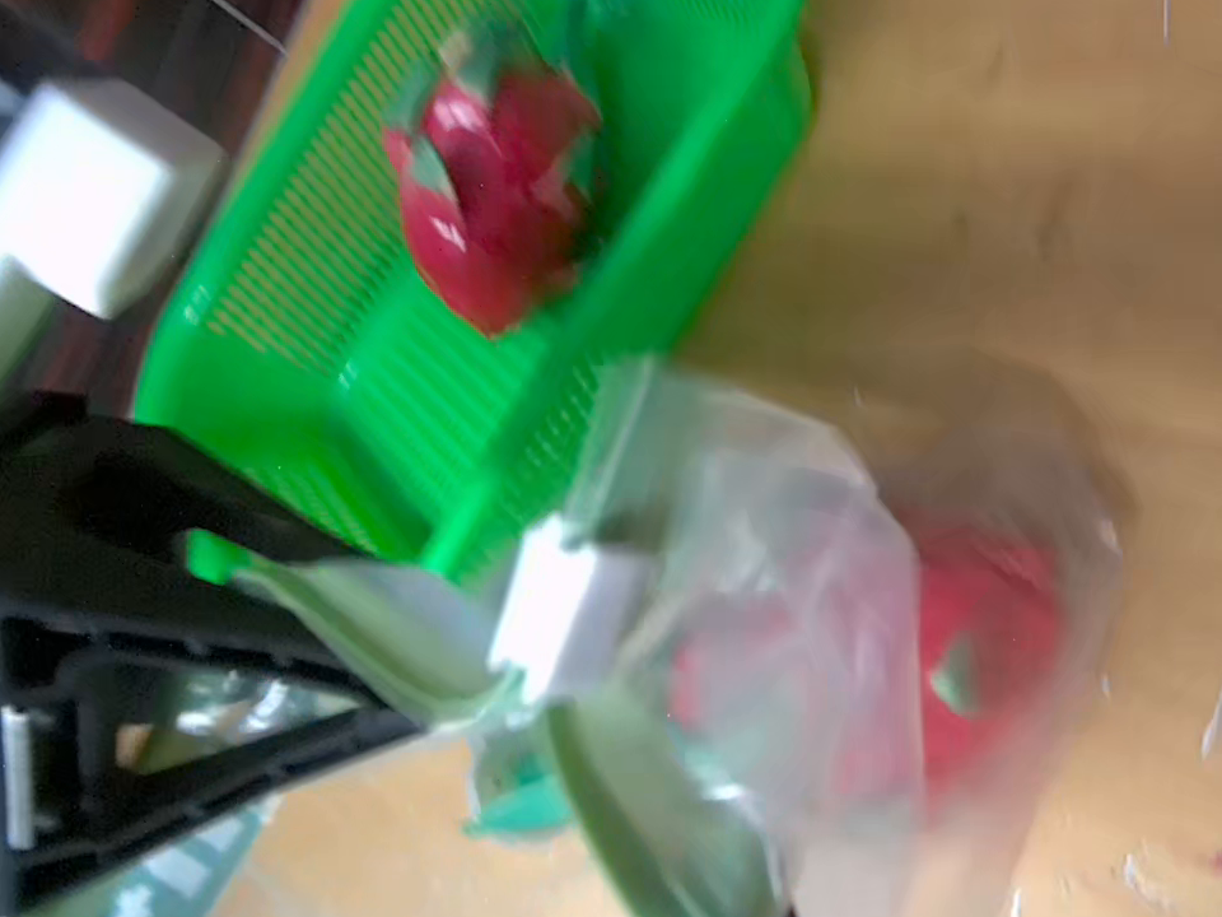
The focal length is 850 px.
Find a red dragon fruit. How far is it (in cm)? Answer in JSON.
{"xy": [494, 121], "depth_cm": 38.2}
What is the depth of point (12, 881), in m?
0.16
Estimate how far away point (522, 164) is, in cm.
38.9
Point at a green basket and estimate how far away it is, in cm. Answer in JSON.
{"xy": [409, 429], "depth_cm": 48.7}
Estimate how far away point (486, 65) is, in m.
0.39
